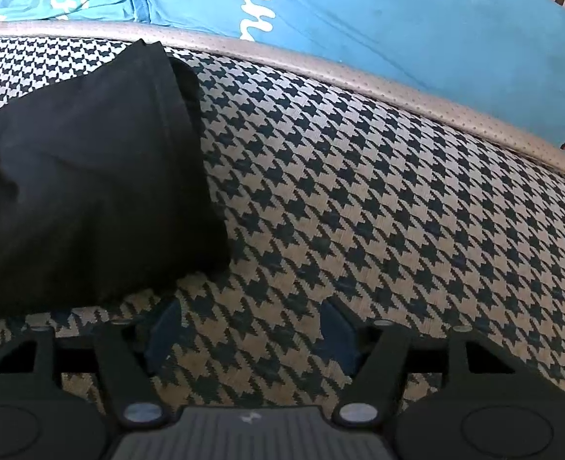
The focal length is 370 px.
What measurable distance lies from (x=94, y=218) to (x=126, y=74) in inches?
5.05

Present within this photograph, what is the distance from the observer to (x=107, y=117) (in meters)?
0.236

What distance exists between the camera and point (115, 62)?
266 millimetres

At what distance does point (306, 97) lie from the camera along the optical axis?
329mm

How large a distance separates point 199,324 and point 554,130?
1.404 ft

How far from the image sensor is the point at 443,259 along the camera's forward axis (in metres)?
0.242

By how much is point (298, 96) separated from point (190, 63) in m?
0.123

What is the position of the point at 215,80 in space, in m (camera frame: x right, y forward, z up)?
(-0.063, 0.332, 0.146)

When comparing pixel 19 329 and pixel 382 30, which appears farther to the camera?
pixel 382 30

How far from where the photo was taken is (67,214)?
204 mm

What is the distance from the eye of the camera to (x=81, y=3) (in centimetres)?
37.9

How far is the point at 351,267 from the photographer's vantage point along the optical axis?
0.233 metres

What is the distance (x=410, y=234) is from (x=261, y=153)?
0.127 metres

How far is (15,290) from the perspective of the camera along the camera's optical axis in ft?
0.582

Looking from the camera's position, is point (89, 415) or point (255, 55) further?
point (255, 55)

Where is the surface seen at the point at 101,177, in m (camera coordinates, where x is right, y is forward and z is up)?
(-0.117, 0.216, 0.034)

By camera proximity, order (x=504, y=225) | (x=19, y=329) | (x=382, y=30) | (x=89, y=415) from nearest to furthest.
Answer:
1. (x=89, y=415)
2. (x=19, y=329)
3. (x=504, y=225)
4. (x=382, y=30)

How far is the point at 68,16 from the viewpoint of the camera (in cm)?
39.6

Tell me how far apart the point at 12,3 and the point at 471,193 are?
69.3cm

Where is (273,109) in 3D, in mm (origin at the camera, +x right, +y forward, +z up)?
(-7, 312, 106)

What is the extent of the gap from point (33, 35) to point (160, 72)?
1.114 ft

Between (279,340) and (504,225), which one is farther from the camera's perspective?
(504,225)

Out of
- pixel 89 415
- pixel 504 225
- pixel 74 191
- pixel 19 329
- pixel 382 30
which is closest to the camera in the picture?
pixel 89 415
